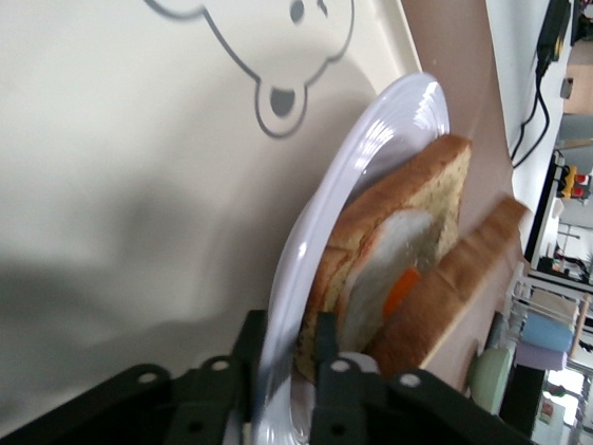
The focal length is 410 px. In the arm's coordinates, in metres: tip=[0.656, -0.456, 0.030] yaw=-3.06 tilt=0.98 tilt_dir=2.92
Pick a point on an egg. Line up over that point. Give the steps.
Egg: at (393, 272)
Where the gripper would land: (292, 350)
Error right in the image ≈ 0.064 m
Error up in the image ≈ 0.009 m
Image right, in the arm's axes = (cos(yaw), sin(yaw)) = (cos(-3.06), sin(-3.06)) = (-0.997, -0.082)
Image up, in the arm's axes = (-sin(yaw), cos(yaw)) = (0.082, -0.997)
Move = error right × image right + error up × image up = 0.064 × (-0.997, -0.082) + 0.009 × (0.082, -0.997) = (-0.063, -0.014) m
New position = tip + move = (0.656, -0.456) + (-0.063, -0.014) = (0.593, -0.470) m
Length of the move = √((-0.063)² + (-0.014)²) = 0.065 m
Lined up already (within 0.02 m)? 0.065 ≥ 0.02, so no
